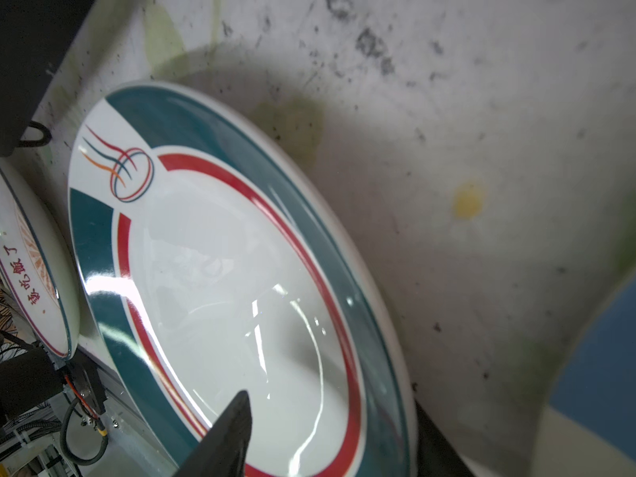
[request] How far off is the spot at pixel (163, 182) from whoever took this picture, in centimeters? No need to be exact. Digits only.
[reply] 11
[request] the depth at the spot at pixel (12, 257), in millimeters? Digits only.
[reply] 308
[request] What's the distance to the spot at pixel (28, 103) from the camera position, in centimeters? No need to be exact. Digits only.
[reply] 13
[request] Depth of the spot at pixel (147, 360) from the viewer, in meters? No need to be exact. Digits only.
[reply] 0.16
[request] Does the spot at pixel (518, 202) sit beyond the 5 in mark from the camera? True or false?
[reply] false
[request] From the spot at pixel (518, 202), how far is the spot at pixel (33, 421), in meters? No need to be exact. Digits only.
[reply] 0.88
